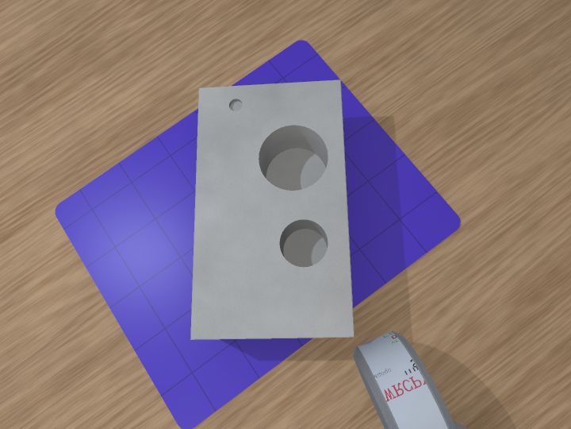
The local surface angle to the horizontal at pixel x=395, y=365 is 39°.
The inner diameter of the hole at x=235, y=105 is 1.0 cm.
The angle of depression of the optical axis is 76°.
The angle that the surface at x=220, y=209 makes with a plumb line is 90°.
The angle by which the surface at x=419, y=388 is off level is 15°.
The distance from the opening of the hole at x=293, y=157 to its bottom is 4.3 cm.
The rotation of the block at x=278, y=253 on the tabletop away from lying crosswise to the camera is 89°.
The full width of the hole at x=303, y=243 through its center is 3.2 cm.
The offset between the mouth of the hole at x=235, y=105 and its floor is 0.3 cm.
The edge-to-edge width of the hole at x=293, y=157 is 4.9 cm.
